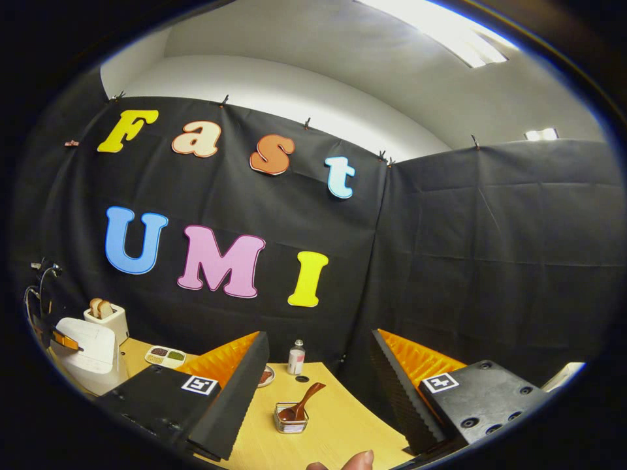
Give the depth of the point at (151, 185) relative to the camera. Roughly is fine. The depth is 72cm.
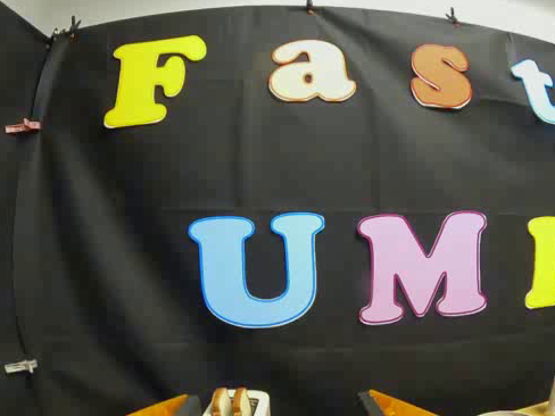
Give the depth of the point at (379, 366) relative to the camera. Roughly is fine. The depth is 80cm.
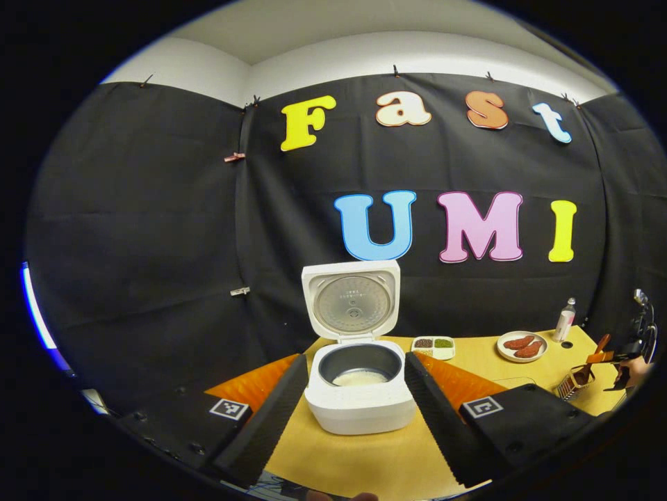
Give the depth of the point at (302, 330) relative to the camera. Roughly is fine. The depth is 105cm.
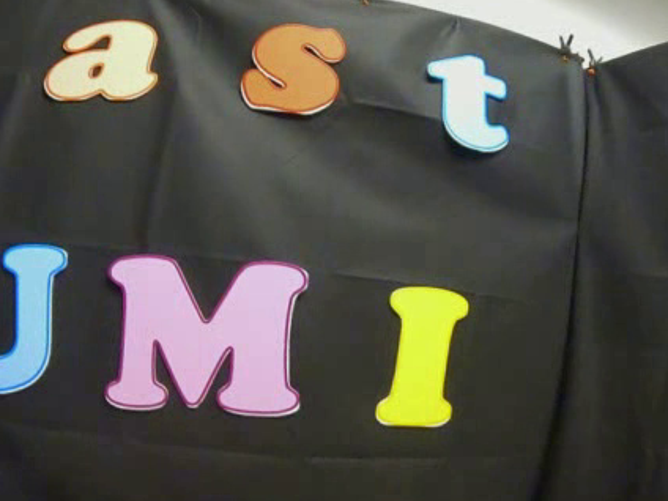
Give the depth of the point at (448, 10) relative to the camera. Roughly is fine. The depth is 122cm.
